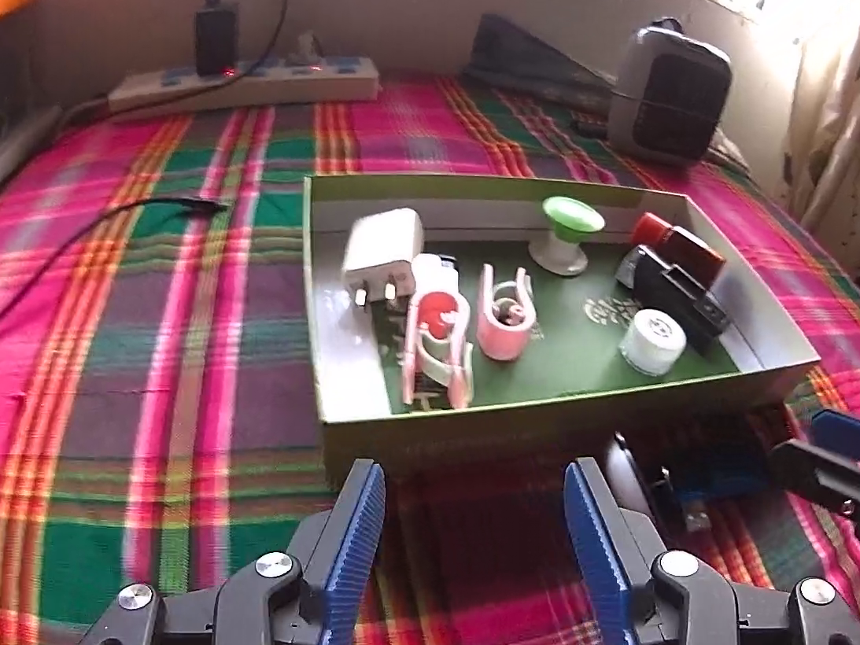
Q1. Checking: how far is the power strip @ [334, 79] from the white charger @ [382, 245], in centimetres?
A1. ~27.3 cm.

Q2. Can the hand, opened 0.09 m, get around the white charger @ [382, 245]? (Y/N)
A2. Y.

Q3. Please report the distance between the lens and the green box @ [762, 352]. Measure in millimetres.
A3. ~249 mm.

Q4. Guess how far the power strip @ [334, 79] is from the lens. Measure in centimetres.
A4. ~37.8 cm.

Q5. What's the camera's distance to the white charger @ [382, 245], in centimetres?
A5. ~20.8 cm.

